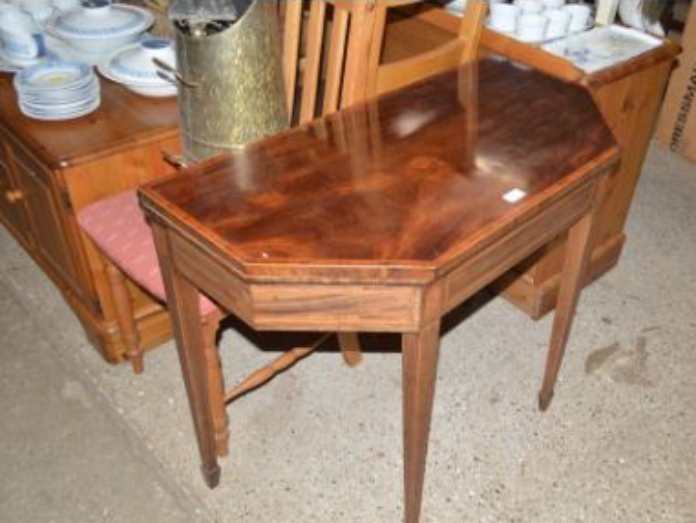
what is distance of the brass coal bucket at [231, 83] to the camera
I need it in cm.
200 centimeters

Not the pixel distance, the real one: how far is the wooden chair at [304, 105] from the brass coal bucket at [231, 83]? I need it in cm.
29 centimeters

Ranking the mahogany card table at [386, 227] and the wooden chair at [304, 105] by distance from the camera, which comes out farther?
The wooden chair

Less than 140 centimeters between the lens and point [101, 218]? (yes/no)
No

